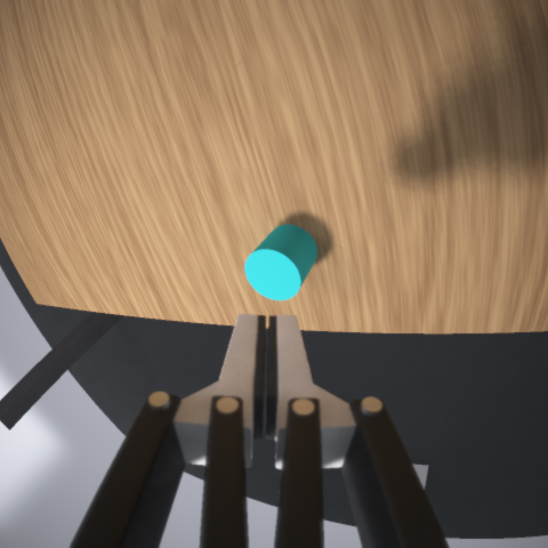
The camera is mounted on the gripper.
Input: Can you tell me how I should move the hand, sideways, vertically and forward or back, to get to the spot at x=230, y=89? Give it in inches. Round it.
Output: left: 1 in, up: 4 in and forward: 4 in
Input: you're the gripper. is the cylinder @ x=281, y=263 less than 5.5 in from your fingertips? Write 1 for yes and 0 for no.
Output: 1
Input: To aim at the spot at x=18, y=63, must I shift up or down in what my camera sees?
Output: up
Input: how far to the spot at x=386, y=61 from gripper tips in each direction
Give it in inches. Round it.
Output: right: 2 in, up: 4 in and forward: 3 in
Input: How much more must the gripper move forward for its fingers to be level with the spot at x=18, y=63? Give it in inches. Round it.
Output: 8 in
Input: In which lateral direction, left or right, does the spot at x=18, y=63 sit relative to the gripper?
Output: left
